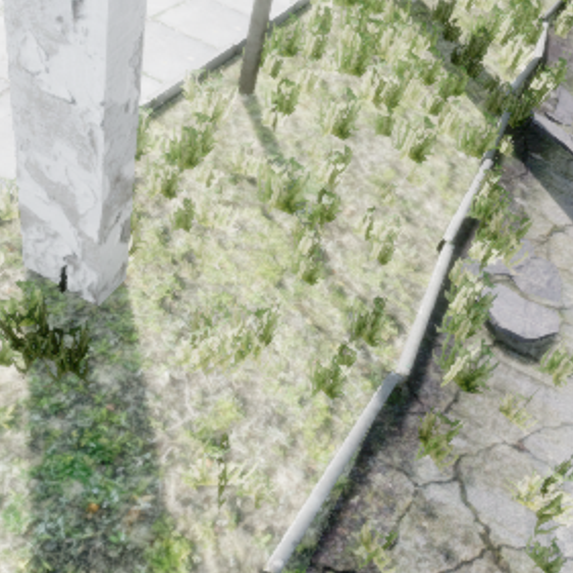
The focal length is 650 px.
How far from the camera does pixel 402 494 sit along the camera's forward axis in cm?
390

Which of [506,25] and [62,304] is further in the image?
[506,25]

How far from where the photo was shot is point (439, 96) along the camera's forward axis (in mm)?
6874

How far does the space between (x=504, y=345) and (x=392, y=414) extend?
119 cm

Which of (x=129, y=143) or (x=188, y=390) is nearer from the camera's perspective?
(x=129, y=143)

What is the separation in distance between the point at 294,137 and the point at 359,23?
2.26 m

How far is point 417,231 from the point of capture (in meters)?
5.54

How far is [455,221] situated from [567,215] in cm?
145

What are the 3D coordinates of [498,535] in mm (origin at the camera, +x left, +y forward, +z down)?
(-1227, 3858, 1407)

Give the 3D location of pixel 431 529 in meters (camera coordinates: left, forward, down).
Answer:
(-0.83, 3.80, 1.35)

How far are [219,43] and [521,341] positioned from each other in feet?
14.8

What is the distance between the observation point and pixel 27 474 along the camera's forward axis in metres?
3.55

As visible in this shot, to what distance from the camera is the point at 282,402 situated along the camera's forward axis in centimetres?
414

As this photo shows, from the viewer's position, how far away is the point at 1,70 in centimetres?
583

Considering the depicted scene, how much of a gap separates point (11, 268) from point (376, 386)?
2535 mm

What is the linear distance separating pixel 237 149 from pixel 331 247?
1.14 meters

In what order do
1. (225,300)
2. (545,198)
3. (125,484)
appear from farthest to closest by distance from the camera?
1. (545,198)
2. (225,300)
3. (125,484)

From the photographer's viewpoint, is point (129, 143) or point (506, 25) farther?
point (506, 25)

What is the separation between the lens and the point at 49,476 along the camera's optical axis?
3567mm

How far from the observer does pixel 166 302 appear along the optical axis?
447 centimetres

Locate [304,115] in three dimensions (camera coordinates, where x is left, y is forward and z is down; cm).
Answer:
(-19, 640, -174)

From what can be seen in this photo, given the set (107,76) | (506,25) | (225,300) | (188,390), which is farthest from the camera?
(506,25)

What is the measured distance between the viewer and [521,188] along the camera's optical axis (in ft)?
20.8
